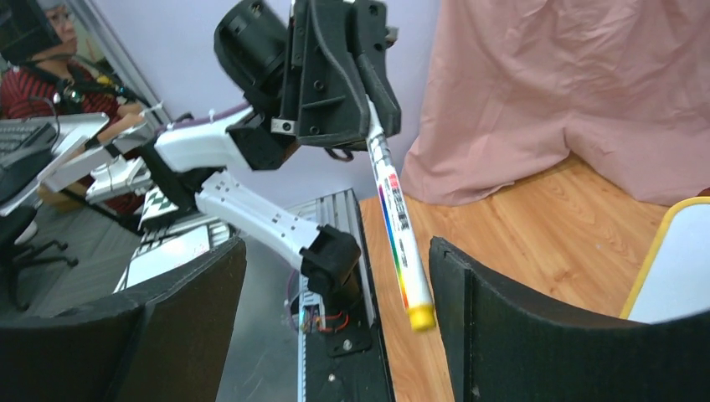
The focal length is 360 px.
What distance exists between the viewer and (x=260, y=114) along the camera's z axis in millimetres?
351

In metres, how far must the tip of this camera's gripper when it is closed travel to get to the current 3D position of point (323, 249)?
0.378

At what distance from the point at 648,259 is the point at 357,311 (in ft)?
1.280

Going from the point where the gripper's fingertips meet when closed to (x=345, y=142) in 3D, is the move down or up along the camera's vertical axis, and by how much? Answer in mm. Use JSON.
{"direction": "up", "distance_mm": 52}

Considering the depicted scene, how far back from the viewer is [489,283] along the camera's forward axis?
0.316ft

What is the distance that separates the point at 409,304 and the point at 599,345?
73 mm

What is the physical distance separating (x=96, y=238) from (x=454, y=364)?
132.44 inches

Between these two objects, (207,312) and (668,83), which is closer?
(207,312)

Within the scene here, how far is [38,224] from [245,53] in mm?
4168

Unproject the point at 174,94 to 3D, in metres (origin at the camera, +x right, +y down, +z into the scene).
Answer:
(-0.334, -0.197, 0.674)

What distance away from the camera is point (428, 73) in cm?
68.4

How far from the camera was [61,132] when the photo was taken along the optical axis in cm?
53.2

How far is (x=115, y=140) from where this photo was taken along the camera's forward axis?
2.204 ft

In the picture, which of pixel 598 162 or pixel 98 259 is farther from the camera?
pixel 98 259

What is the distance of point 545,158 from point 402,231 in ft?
2.193

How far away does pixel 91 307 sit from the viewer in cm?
7.7

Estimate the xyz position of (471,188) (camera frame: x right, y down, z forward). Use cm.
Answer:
(23.5, -2.1, 70.4)

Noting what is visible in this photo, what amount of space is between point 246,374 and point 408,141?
54.6cm

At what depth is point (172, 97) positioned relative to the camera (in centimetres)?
67.6

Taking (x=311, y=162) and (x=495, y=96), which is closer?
(x=495, y=96)

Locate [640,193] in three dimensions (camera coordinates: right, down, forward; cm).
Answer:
(48.2, -1.0, 59.4)

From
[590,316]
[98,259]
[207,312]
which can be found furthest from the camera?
[98,259]

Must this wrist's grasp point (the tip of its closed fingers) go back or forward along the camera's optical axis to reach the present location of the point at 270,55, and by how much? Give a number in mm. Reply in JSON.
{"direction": "forward", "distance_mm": 147}

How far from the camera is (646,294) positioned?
1.028ft

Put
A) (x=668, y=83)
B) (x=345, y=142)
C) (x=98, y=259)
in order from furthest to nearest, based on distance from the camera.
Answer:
(x=98, y=259) → (x=668, y=83) → (x=345, y=142)

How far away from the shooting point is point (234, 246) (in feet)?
0.440

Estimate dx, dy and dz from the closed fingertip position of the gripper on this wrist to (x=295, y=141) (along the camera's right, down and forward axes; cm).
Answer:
(-5.1, -7.8, 21.6)
